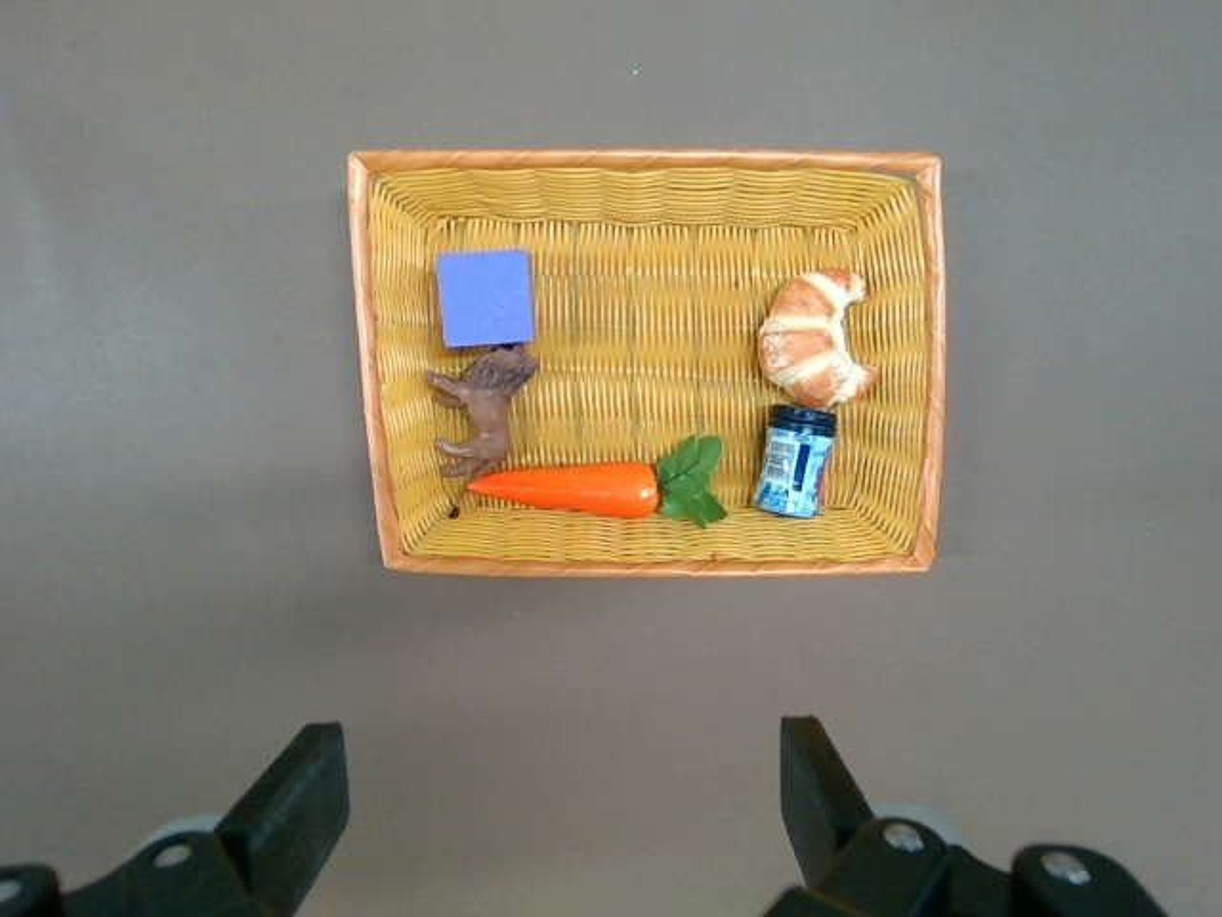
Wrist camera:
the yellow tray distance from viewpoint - 48 centimetres
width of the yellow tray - 40 centimetres
